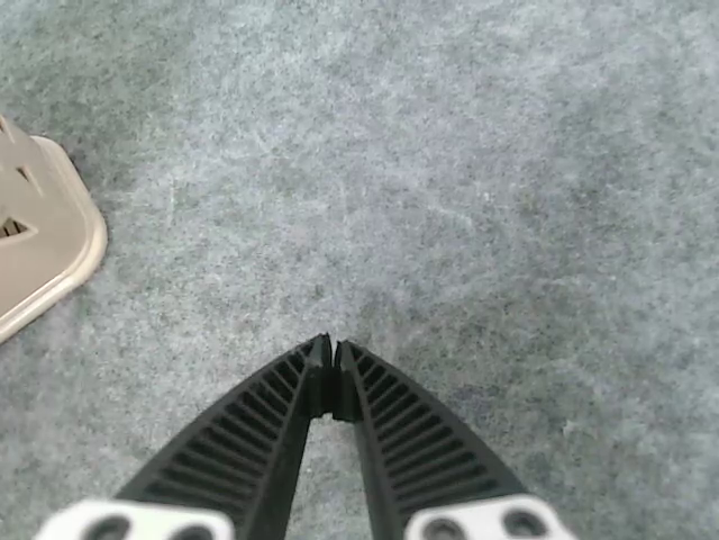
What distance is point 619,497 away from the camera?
12.9 centimetres

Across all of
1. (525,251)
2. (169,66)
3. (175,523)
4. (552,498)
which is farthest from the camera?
(169,66)

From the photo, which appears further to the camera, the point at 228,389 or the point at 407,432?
the point at 228,389

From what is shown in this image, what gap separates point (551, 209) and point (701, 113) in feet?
0.184

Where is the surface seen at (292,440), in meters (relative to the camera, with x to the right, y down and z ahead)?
(-0.015, 0.033, 0.100)

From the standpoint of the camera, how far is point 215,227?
0.568 ft

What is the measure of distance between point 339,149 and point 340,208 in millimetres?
23

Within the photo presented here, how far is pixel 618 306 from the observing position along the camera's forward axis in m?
0.144

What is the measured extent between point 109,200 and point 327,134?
82 mm

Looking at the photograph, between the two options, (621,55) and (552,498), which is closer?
(552,498)

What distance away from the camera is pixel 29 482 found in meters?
0.156

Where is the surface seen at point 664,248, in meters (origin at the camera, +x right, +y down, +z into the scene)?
(0.085, -0.006, 0.146)

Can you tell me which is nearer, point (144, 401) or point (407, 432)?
point (407, 432)

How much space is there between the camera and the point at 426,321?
0.152 metres

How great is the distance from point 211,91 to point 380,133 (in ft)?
0.224

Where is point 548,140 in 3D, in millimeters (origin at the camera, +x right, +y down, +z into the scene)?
(58, -42, 163)

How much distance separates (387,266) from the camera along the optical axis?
0.522 feet

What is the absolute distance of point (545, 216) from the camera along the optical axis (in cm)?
15.6

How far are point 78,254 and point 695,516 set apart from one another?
195mm

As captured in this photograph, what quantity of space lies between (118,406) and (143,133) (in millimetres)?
99

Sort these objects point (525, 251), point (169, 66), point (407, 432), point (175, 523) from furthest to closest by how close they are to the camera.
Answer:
point (169, 66) → point (525, 251) → point (407, 432) → point (175, 523)

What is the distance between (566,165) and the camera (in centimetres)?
16.0

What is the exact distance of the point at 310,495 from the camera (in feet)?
0.465
